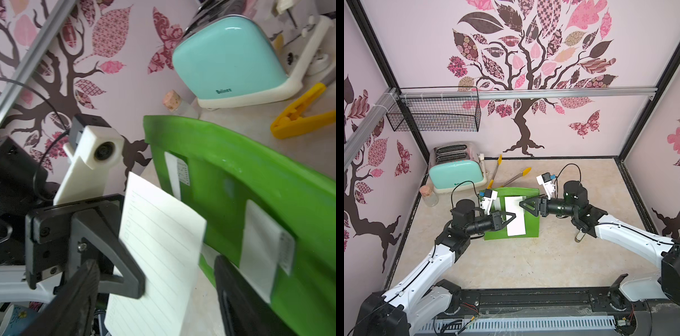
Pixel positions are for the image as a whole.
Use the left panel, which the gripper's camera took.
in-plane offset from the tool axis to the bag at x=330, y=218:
right 68 millimetres / up 36 millimetres
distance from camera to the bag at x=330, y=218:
74 millimetres
